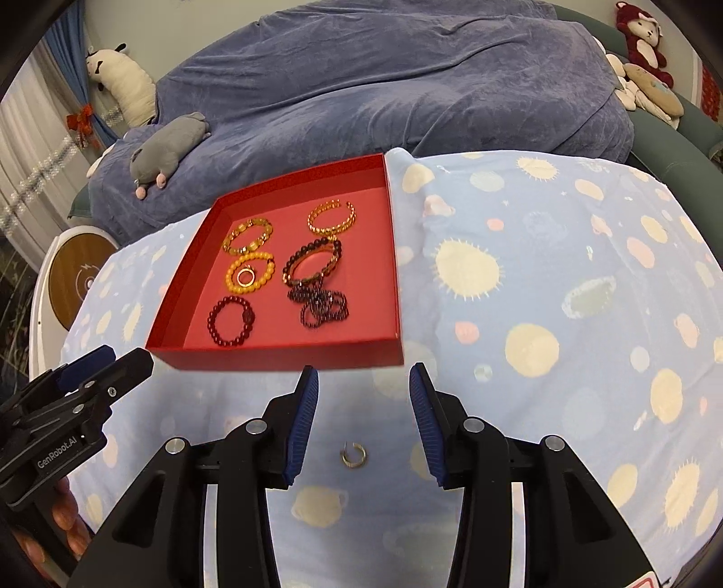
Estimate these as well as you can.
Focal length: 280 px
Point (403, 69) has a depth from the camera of 31.0 inches.
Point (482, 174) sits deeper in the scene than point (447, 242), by 2.7 inches.
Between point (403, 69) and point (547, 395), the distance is 45.3 inches.
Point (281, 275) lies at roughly 11.2 inches from the camera.
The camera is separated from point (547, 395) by 6.4 inches.
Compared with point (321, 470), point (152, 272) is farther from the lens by 7.7 inches.
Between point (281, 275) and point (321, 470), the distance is 7.6 inches.
